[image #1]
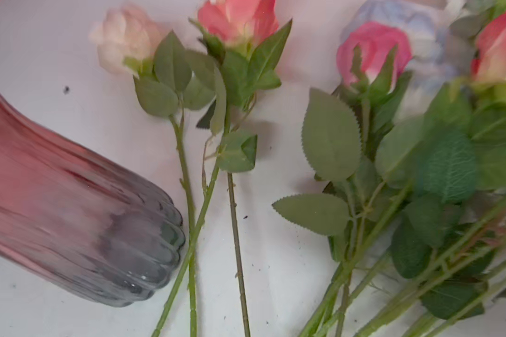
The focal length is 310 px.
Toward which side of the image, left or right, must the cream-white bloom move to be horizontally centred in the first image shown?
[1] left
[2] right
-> [2] right
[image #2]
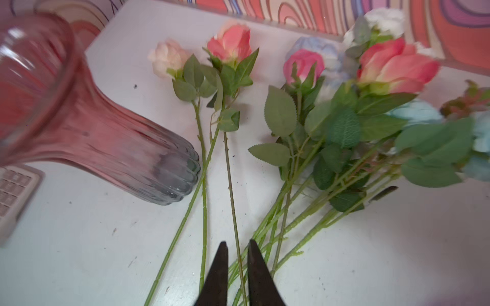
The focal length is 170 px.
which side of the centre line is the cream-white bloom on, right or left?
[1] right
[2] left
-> [2] left
